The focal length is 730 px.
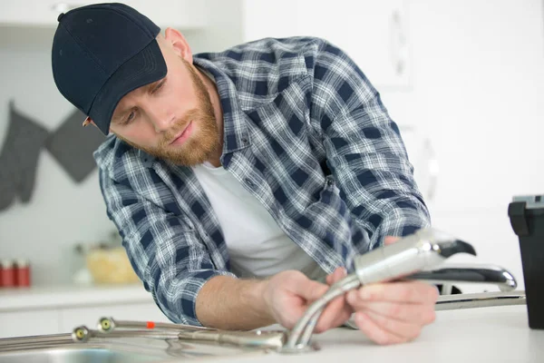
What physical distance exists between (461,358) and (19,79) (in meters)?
2.59

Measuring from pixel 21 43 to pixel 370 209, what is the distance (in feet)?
7.01

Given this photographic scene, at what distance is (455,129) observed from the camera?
9.18 ft

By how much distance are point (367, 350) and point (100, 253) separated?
208cm

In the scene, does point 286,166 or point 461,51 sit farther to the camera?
point 461,51

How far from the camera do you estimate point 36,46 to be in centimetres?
285

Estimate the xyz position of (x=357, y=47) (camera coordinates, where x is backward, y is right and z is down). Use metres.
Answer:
(-2.65, 0.31, -0.49)

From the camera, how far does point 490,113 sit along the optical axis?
2.86 metres

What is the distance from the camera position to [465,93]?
111 inches

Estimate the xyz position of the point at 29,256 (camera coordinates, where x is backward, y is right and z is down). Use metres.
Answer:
(-2.81, -0.94, 0.29)

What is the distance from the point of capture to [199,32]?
106 inches

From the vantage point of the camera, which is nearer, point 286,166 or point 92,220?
point 286,166

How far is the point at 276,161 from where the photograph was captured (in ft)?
4.47

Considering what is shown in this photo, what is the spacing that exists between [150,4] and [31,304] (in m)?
1.10

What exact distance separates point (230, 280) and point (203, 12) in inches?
69.9

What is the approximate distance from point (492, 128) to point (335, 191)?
65.7 inches

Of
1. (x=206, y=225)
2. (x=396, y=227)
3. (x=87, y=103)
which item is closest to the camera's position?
(x=396, y=227)

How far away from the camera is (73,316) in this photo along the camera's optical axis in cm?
232

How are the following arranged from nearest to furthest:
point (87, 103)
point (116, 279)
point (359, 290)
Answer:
point (359, 290)
point (87, 103)
point (116, 279)

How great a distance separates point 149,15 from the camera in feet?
8.48

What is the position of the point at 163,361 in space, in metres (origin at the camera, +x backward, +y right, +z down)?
(-0.65, -0.10, 0.16)

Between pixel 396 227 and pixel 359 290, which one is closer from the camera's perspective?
pixel 359 290

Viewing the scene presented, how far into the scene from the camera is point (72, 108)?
286 centimetres
